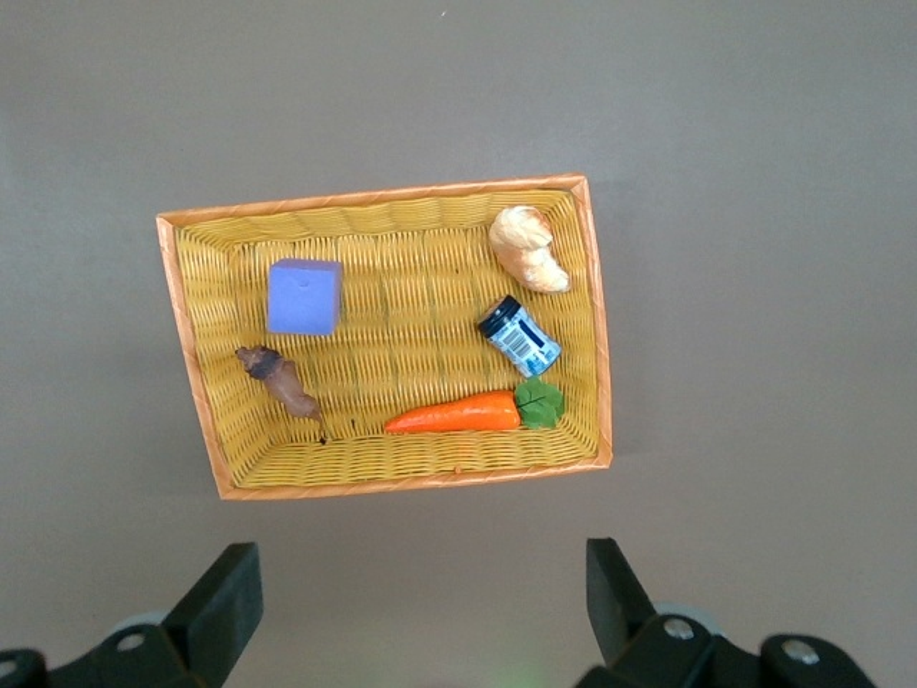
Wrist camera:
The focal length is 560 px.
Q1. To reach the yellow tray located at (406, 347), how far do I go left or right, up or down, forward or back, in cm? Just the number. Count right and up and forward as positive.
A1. (-4.3, +1.0, +41.9)

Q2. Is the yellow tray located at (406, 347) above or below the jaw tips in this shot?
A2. above

